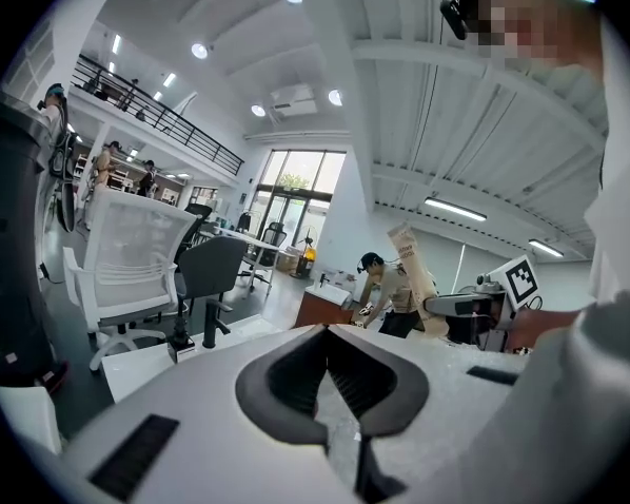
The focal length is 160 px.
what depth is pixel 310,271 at 454 cm
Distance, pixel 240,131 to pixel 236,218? 343 cm
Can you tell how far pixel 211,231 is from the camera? 281 cm
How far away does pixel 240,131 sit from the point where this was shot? 490 cm
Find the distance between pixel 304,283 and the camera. 389 cm
